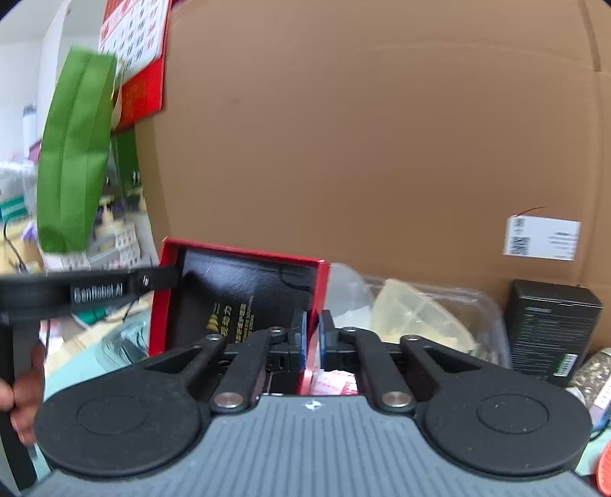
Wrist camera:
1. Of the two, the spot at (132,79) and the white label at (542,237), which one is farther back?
spot at (132,79)
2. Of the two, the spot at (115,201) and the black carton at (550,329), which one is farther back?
spot at (115,201)
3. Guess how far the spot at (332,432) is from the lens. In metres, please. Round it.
0.05
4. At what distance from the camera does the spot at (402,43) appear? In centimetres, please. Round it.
20
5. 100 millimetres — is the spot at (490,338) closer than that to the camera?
No
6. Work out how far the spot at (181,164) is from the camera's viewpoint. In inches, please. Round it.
16
